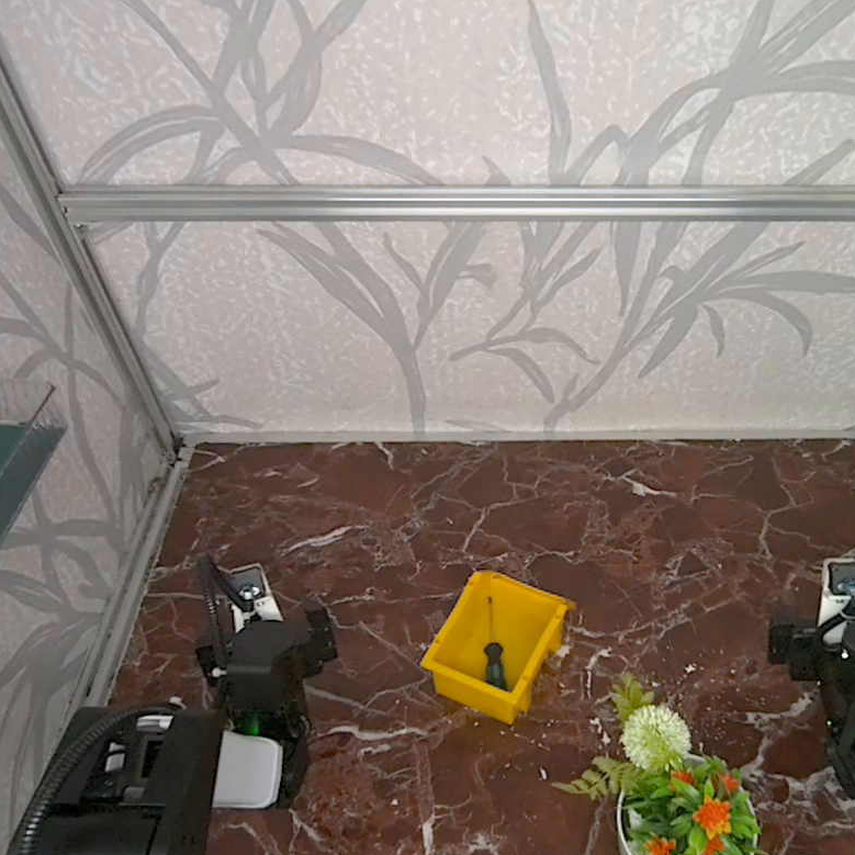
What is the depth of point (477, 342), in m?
1.146
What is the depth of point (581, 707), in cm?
95.8
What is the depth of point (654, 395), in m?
1.231
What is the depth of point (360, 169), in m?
0.955
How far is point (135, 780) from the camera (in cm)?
53.1
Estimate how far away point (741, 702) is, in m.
0.960
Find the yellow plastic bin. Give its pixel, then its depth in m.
(483, 663), 0.982 m
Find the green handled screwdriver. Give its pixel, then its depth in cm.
(496, 671), 96.0 cm
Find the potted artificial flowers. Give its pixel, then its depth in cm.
(692, 822), 68.2 cm
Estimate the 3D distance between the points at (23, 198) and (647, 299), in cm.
76.4
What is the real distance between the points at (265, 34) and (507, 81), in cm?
25.6
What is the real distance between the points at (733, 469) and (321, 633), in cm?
66.0
